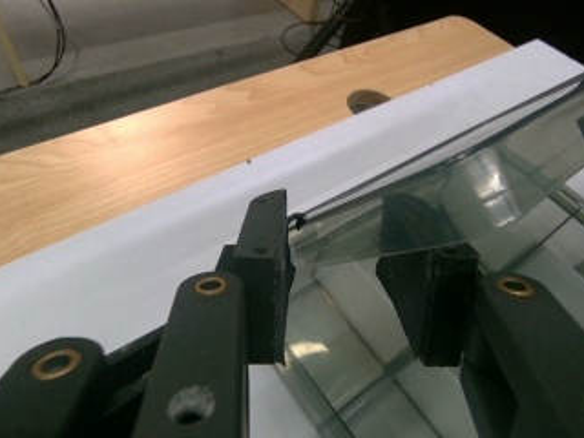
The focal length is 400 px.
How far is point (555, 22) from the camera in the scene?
2.007 ft

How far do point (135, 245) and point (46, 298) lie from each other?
0.161 feet

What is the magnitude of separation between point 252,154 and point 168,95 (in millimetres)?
1170

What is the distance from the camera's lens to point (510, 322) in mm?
60

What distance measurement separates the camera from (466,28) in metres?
0.484

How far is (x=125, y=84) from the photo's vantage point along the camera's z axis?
134.5 centimetres

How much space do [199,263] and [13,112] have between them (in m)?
1.312

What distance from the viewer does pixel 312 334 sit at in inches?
7.98

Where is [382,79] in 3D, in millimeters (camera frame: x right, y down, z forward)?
(90, -139, 392)

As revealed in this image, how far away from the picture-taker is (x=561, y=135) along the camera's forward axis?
0.069 meters

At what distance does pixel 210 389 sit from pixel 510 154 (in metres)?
0.058

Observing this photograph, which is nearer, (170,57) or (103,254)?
(103,254)

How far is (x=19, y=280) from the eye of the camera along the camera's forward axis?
0.198m

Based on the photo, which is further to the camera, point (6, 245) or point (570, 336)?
point (6, 245)

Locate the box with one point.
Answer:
(493,174)

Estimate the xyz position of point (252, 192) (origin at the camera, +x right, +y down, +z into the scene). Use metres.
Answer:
(-0.025, -0.017, 0.253)

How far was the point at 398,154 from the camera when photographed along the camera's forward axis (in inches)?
11.66

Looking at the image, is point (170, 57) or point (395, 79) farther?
point (170, 57)
